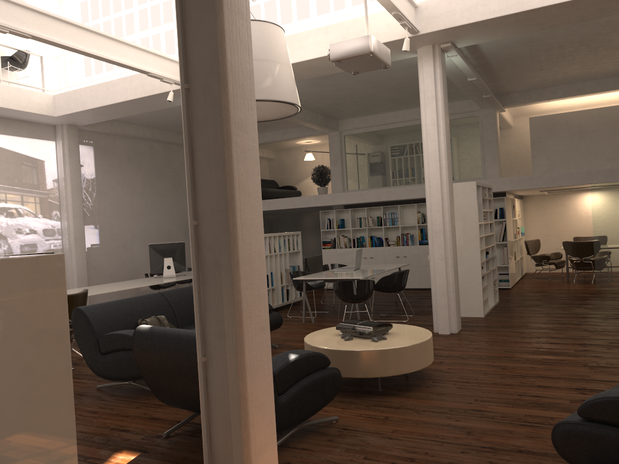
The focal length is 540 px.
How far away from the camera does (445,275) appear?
9.24 m

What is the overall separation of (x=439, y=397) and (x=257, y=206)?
3468mm

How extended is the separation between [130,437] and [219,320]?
2.50 meters

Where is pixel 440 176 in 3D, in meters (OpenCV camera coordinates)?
(2.25, -0.96, 9.24)

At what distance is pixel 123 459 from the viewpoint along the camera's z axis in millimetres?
4830

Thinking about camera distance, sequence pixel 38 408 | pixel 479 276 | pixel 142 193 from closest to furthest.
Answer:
1. pixel 38 408
2. pixel 479 276
3. pixel 142 193

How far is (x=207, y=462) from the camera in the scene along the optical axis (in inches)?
148

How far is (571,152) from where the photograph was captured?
14.5 metres

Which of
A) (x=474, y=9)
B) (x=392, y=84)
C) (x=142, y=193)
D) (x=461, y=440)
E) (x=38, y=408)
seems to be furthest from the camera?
(x=142, y=193)

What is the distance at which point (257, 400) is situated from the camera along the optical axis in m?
3.74

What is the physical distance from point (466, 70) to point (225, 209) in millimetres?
8526

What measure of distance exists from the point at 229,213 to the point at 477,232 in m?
8.02

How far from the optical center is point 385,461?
175 inches

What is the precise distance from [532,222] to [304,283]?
10.5m

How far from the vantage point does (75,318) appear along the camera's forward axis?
23.2 feet

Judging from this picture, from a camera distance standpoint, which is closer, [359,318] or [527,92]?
[359,318]

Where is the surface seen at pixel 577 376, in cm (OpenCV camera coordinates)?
(323, 174, 646)

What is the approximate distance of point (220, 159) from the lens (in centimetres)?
363

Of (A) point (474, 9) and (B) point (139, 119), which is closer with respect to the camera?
(A) point (474, 9)

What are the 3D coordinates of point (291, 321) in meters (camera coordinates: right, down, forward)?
(-0.40, 1.92, 11.49)

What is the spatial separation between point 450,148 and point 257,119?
3.58m

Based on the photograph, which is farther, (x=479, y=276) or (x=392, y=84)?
(x=392, y=84)

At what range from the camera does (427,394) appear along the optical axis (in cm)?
613
